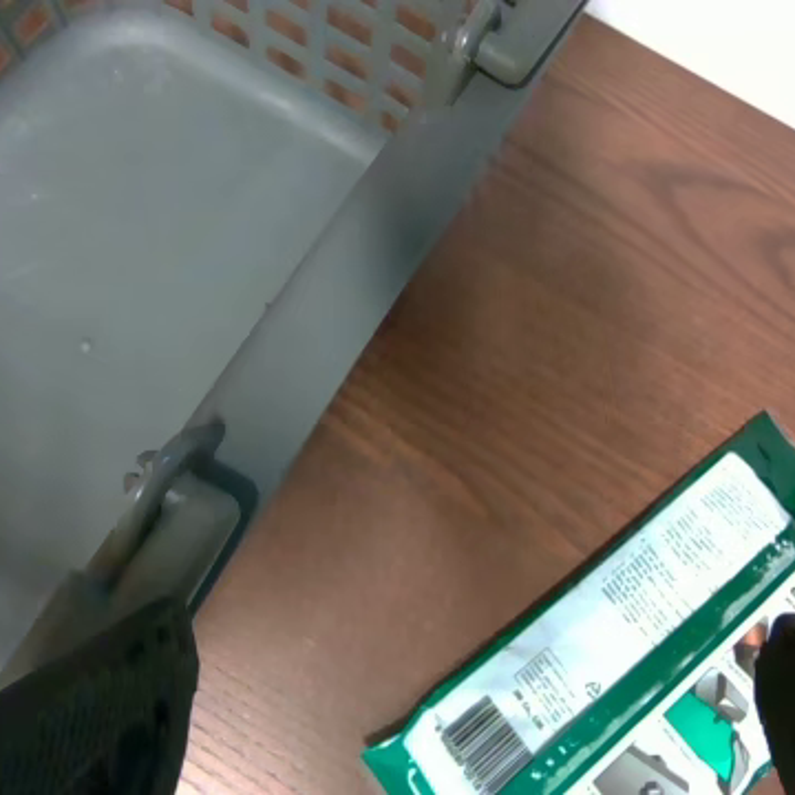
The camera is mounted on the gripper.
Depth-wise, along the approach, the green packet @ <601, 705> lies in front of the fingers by 18.1cm.
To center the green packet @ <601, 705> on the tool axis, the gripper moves 6.7cm right and 22.2cm down.
